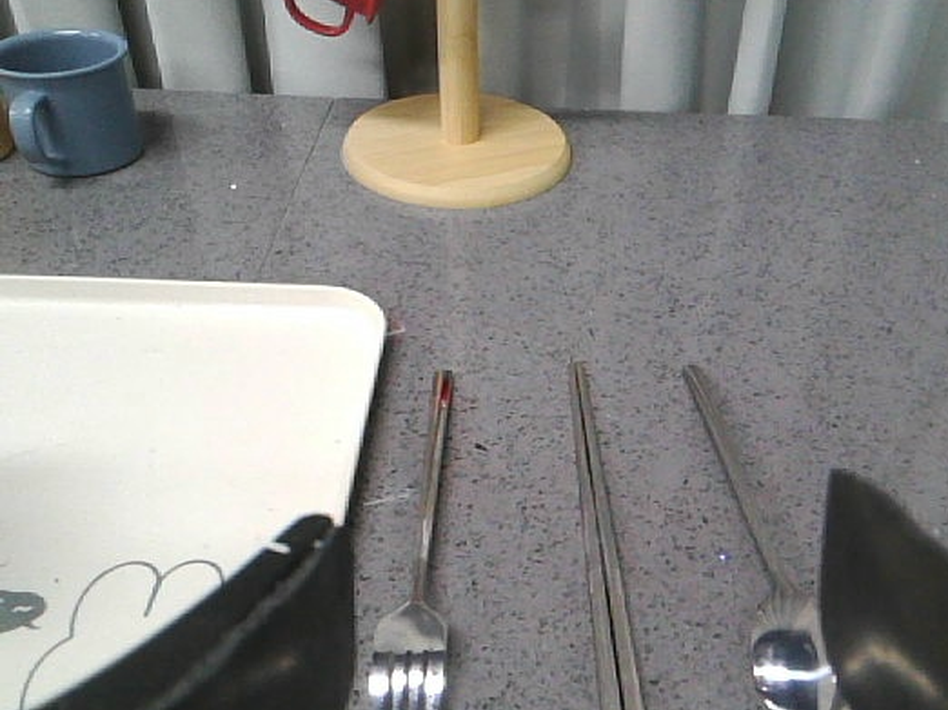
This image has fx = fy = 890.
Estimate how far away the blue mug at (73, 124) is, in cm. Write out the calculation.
Physical span: about 9.2 cm
Edges: (57, 30), (83, 177)
Apparent span = sqrt((83 - 57)^2 + (177 - 30)^2) = 149 px
Distance = focal length * physical span / apparent span = 890 * 9.2 / 149 = 55.0 cm
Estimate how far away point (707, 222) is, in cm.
54.8
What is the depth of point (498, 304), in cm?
46.8
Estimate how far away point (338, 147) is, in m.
0.596
